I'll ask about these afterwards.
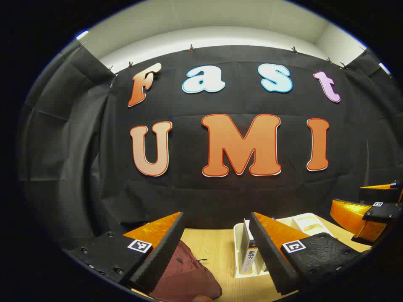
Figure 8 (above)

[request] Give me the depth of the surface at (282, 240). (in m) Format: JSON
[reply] {"result_m": 0.064}
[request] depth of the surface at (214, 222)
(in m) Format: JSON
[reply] {"result_m": 0.637}
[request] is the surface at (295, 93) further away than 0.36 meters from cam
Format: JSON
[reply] {"result": true}
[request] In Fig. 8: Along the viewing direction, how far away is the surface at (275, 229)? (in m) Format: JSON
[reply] {"result_m": 0.085}
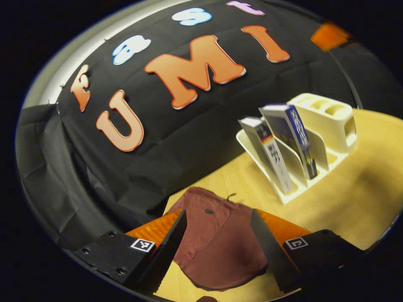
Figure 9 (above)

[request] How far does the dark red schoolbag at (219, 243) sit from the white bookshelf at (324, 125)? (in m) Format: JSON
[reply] {"result_m": 0.475}
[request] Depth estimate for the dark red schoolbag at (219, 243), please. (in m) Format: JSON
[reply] {"result_m": 0.255}
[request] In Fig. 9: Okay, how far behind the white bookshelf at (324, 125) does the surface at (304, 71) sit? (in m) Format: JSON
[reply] {"result_m": 0.106}
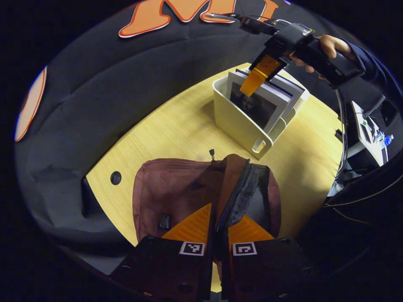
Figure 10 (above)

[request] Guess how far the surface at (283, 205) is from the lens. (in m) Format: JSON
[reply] {"result_m": 0.328}
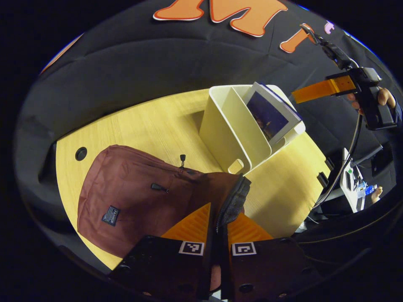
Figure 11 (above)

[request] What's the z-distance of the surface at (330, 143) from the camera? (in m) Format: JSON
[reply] {"result_m": 0.886}
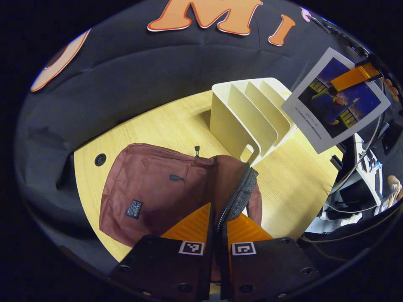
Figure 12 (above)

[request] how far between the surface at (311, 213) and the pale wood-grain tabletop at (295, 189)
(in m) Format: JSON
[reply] {"result_m": 0.129}
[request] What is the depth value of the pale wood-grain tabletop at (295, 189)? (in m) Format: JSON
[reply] {"result_m": 0.352}
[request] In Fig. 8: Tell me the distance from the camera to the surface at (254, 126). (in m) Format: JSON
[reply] {"result_m": 0.580}
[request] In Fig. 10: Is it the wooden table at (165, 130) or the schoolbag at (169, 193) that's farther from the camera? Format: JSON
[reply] {"result": "wooden table"}
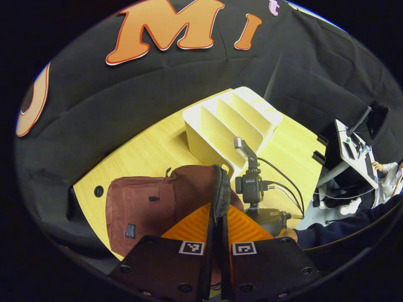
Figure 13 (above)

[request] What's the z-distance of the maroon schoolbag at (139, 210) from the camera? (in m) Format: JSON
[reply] {"result_m": 0.299}
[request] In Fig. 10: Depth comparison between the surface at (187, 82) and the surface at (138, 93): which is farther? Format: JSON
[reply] {"result": "surface at (187, 82)"}
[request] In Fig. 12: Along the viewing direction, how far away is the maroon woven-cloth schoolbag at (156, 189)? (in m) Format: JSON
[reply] {"result_m": 0.277}
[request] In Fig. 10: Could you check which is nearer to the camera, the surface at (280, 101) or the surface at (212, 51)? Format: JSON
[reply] {"result": "surface at (280, 101)"}
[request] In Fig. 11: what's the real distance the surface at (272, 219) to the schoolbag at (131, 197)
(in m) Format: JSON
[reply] {"result_m": 0.405}
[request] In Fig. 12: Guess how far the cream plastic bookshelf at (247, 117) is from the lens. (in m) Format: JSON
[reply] {"result_m": 0.390}
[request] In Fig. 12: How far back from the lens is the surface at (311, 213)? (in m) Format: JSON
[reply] {"result_m": 0.294}
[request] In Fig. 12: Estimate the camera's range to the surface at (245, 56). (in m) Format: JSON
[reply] {"result_m": 0.430}
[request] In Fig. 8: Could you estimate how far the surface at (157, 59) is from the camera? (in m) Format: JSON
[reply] {"result_m": 0.721}
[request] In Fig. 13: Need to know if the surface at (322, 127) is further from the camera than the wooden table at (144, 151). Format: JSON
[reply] {"result": true}
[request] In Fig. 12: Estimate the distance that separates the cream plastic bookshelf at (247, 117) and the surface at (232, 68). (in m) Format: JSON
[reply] {"result_m": 0.332}
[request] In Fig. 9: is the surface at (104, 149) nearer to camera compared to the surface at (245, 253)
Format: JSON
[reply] {"result": false}
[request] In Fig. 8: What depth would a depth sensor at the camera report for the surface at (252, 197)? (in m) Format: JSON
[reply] {"result_m": 0.586}
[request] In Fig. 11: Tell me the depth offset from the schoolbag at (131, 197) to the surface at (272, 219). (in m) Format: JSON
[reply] {"result_m": 0.090}
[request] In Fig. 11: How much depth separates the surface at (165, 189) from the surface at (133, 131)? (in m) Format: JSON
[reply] {"result_m": 0.134}
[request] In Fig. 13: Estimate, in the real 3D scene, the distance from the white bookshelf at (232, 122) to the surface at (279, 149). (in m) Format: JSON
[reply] {"result_m": 0.264}
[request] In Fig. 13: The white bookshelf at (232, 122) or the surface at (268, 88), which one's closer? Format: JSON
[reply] {"result": "white bookshelf at (232, 122)"}
